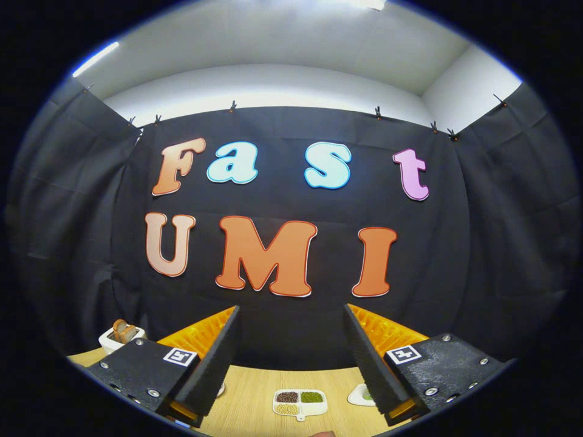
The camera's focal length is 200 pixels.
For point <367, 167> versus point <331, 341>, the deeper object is point <367, 167>.
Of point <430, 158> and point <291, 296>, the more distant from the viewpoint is point <430, 158>.
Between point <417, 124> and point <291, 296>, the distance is 117.5 cm.
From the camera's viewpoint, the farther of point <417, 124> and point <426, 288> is point <417, 124>.
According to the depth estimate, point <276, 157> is 78.4 cm from the camera.
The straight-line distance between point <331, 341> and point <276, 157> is 87.2 cm.
